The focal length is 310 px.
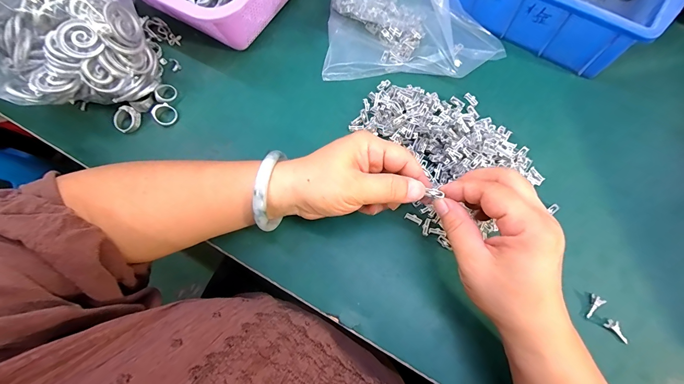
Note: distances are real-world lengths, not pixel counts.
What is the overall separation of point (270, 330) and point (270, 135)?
7.71 inches

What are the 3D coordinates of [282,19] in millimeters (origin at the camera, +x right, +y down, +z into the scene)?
(-75, -220, 387)

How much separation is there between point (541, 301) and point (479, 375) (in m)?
0.11

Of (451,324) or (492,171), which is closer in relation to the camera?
(492,171)

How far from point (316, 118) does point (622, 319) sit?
34.1cm

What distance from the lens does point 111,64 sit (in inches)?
11.89

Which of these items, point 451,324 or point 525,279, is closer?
point 525,279

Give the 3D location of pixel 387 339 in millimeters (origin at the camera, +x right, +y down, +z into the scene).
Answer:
(39, 129, 265)

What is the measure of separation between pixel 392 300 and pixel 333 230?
84 mm

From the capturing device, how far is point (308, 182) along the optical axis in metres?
0.23

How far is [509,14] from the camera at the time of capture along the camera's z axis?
0.34 metres

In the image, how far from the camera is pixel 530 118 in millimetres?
331

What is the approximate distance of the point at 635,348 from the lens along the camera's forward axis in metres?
0.26

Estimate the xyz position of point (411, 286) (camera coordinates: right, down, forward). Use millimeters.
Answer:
(64, 87, 281)

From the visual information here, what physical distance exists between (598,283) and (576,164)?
11.7cm

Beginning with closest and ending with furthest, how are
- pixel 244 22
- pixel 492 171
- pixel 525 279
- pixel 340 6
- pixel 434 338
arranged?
pixel 525 279, pixel 492 171, pixel 434 338, pixel 244 22, pixel 340 6

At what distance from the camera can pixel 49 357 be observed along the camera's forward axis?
0.533 feet

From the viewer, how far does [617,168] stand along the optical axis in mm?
307

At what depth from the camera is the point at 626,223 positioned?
0.29 metres

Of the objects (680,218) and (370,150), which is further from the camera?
(680,218)

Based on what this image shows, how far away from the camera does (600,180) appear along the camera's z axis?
0.999 ft

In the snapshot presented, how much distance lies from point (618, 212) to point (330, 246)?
278 millimetres

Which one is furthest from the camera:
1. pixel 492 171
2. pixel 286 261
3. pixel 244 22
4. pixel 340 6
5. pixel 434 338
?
pixel 340 6
